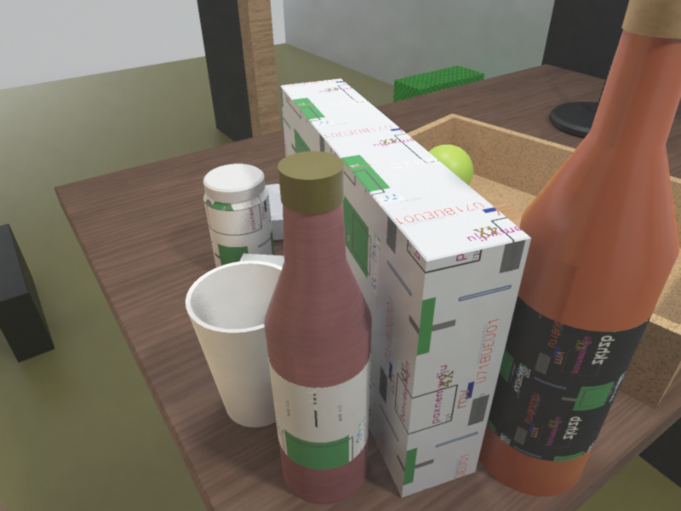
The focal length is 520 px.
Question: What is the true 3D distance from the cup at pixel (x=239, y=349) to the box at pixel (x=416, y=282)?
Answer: Just about 13.9cm.

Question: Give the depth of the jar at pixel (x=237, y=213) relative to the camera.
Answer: It's 48.8cm away.

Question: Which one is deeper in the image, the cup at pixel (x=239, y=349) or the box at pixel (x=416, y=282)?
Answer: The cup lies farther out.

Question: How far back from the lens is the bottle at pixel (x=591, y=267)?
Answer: Looks like 24.3cm.

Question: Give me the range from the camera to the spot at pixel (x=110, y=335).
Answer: Around 174.9cm.

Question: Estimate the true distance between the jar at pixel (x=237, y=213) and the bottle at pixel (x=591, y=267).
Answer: Approximately 32.9cm.

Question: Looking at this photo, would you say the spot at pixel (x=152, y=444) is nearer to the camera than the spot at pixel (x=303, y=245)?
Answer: nope

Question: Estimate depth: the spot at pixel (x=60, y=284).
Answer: Around 197.7cm.

